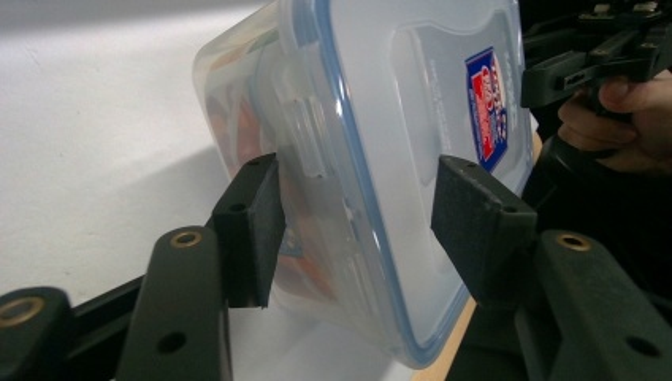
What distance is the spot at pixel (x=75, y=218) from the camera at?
About 4.8 in

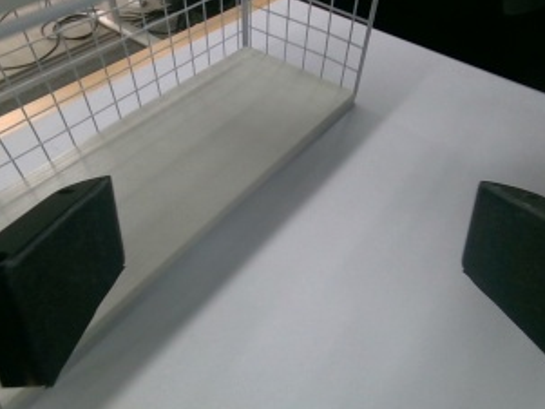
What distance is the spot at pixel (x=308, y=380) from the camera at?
About 9.6 in

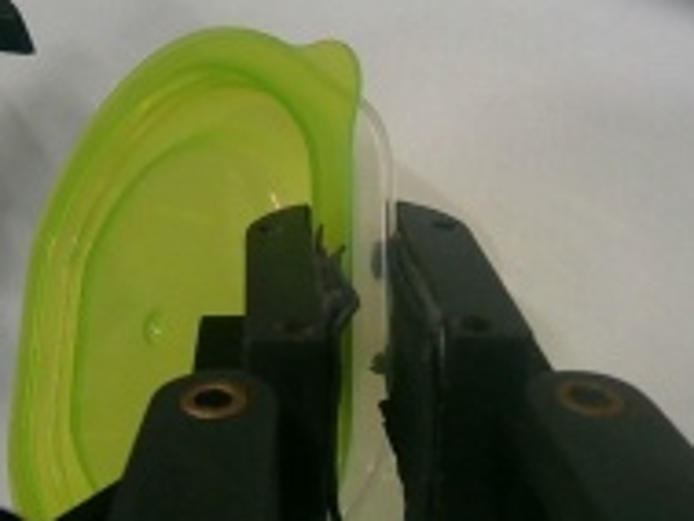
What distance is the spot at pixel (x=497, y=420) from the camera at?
About 3.1 in

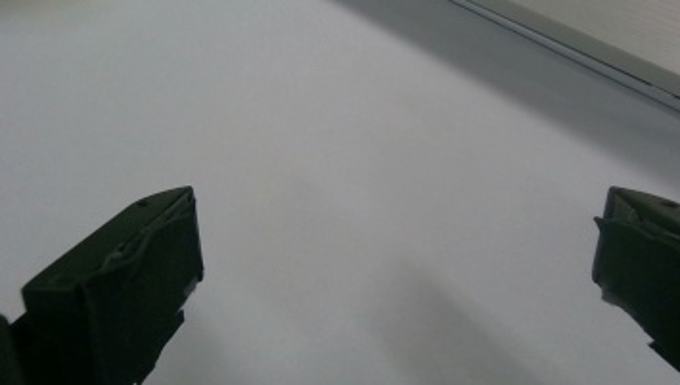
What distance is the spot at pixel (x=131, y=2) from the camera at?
About 10.3 in

